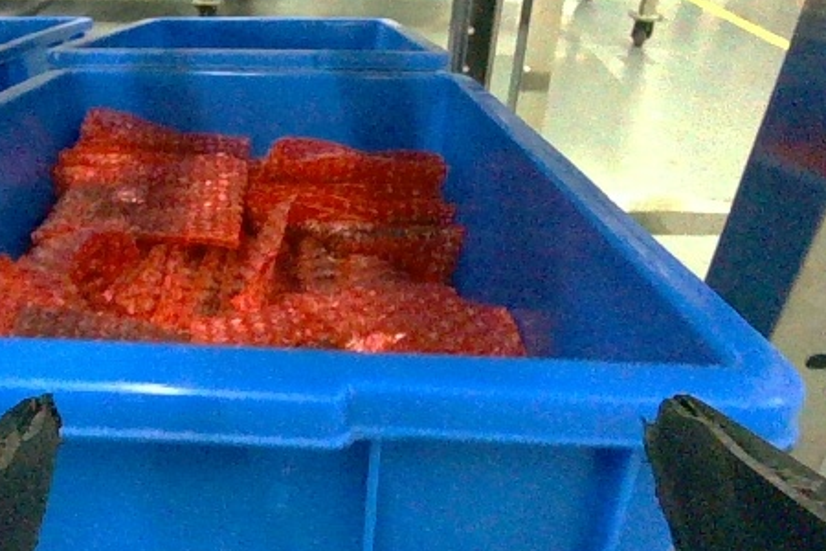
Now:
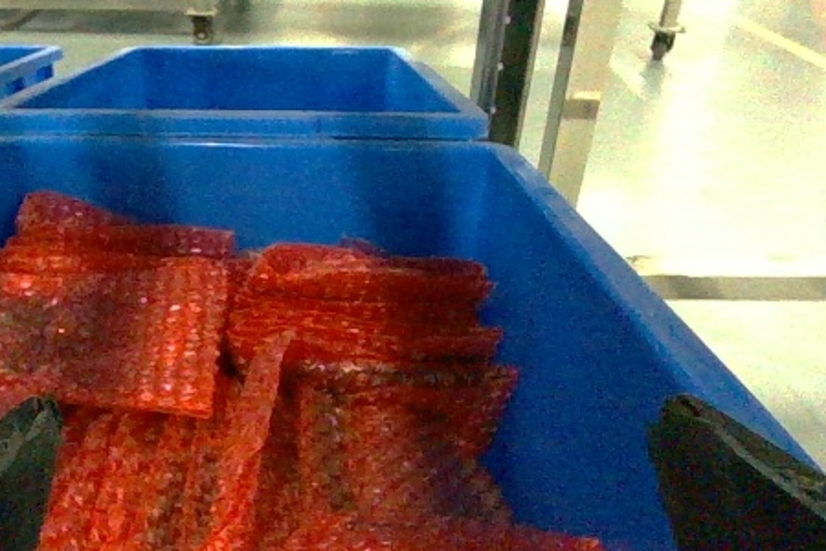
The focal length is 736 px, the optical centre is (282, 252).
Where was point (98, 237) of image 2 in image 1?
[145, 141]
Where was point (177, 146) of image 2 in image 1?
[205, 75]
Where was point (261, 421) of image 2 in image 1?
[274, 243]
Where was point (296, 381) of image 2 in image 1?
[298, 238]
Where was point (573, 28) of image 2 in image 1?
out of view
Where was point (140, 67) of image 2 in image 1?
[162, 31]
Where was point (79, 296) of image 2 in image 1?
[134, 179]
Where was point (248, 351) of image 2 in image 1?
[263, 215]
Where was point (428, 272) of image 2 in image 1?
[399, 161]
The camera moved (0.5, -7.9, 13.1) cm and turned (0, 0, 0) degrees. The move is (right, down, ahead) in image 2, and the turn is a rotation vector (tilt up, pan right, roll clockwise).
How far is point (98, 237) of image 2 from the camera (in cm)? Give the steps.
Same point in image 1: (145, 141)
Lens distortion: small
Without the rotation = (145, 141) rotated by (0, 0, 0) degrees = (145, 141)
Shift in y = 141 - 237 = -96 px
Pixels from centre = 141 - 252 = -111 px
Depth = (focal length * move down - pixels from centre * move ahead) / shift = (736 * (-7.9) - (-111) * 13.1) / (-96) = (-5814.4 - (-1454.1)) / (-96) = -4360.3 / (-96) = 45.4 cm
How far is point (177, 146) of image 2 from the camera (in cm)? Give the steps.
Same point in image 1: (205, 75)
Lens distortion: small
Without the rotation = (205, 75) rotated by (0, 0, 0) degrees = (205, 75)
Shift in y = 75 - 146 = -71 px
Pixels from centre = 75 - 252 = -177 px
Depth = (focal length * move down - pixels from centre * move ahead) / shift = (736 * (-7.9) - (-177) * 13.1) / (-71) = (-5814.4 - (-2318.7)) / (-71) = -3495.7 / (-71) = 49.2 cm
